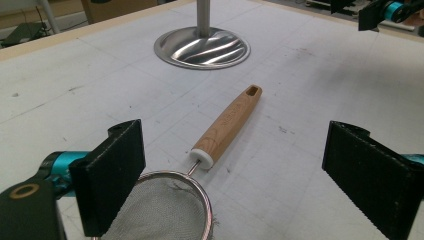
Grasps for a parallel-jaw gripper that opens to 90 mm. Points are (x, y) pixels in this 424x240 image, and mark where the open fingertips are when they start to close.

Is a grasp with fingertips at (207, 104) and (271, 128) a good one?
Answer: Yes

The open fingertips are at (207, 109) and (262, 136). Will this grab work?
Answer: Yes

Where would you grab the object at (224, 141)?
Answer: [[212, 115], [254, 132]]

